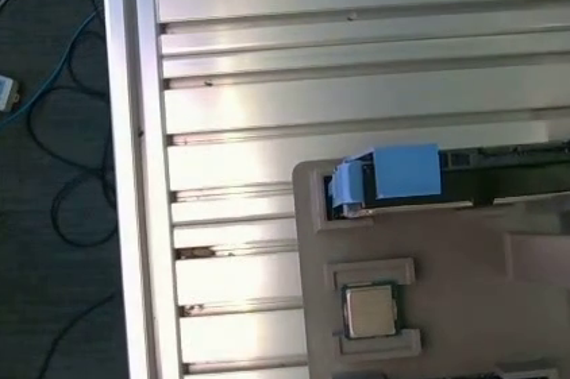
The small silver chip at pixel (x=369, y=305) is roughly 0.034 m across.
